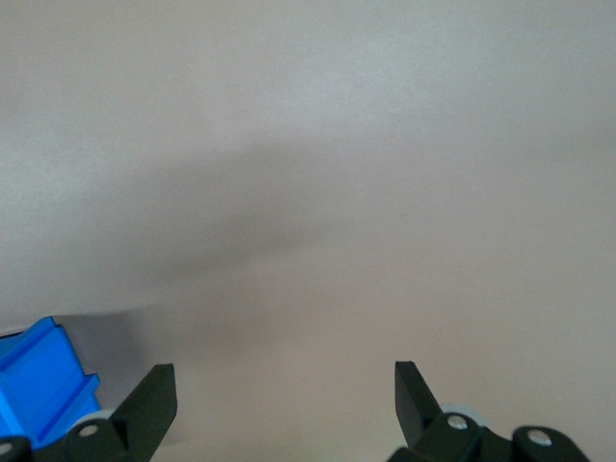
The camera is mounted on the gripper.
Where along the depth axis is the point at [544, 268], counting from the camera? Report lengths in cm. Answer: Around 58.3 cm.
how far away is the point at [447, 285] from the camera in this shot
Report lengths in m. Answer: The camera is 0.586 m from the point at [447, 285].
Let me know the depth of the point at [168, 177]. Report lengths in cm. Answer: I'd estimate 52.2 cm.
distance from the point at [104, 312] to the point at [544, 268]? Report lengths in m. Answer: That's roughly 0.695 m.
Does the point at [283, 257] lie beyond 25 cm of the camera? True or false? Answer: True.
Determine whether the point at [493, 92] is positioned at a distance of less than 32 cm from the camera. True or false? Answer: False.
